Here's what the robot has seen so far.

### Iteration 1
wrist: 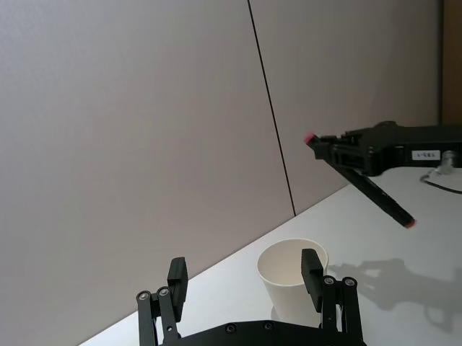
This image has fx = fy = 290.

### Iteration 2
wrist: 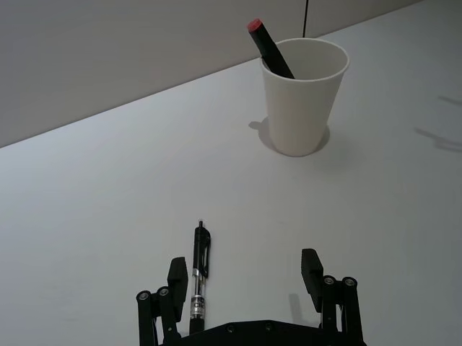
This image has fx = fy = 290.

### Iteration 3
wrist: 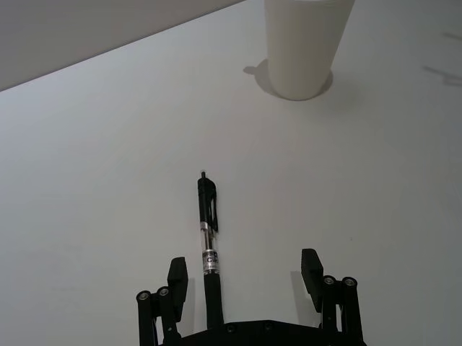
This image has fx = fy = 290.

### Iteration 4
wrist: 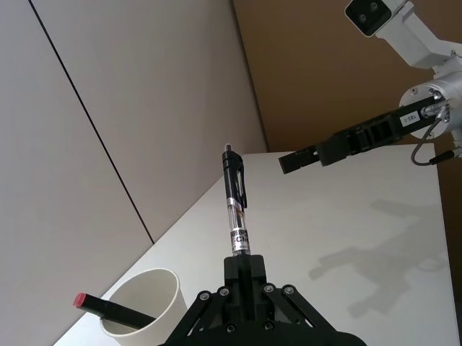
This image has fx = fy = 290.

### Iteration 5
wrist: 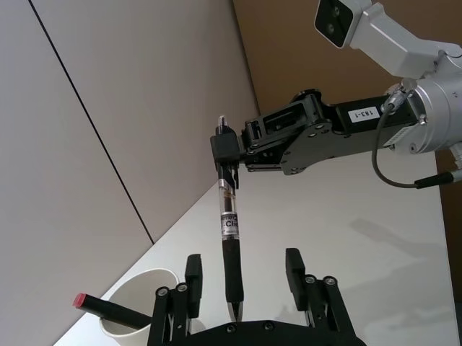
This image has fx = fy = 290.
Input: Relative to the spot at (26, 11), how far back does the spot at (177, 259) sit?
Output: How much farther the spot at (177, 259) is than the spot at (26, 11) from the camera: 12.1 cm.
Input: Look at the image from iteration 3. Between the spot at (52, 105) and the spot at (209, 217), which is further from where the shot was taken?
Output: Measured from the camera, the farther of the spot at (209, 217) and the spot at (52, 105) is the spot at (52, 105).
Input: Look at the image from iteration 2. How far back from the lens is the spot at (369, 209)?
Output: The depth of the spot at (369, 209) is 28.9 cm.
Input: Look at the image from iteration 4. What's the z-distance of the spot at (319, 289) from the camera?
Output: The spot at (319, 289) appears at a camera distance of 38.3 cm.
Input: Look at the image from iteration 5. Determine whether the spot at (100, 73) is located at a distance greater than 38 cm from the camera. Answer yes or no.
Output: yes
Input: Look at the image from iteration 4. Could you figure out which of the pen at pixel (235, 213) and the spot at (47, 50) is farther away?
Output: In terms of distance to the camera, between the pen at pixel (235, 213) and the spot at (47, 50) the larger belongs to the spot at (47, 50).
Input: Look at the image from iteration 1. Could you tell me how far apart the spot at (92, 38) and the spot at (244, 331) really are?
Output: The distance separating the spot at (92, 38) and the spot at (244, 331) is roughly 42.2 cm.
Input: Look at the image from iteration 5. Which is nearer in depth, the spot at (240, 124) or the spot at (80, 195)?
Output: Out of the spot at (240, 124) and the spot at (80, 195), closest to the camera is the spot at (80, 195).
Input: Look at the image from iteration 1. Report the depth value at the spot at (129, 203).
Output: The spot at (129, 203) has a depth from the camera of 46.3 cm.
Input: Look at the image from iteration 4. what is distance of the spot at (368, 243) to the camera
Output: The picture puts the spot at (368, 243) at a depth of 43.8 cm.
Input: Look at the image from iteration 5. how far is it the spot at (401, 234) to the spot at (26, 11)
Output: The distance from the spot at (401, 234) to the spot at (26, 11) is 65.3 cm.
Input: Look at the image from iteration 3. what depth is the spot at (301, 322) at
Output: The camera depth at the spot at (301, 322) is 18.7 cm.
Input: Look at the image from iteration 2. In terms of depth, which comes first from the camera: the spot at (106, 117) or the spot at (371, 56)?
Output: For the spot at (106, 117) versus the spot at (371, 56), closer to the camera is the spot at (106, 117).
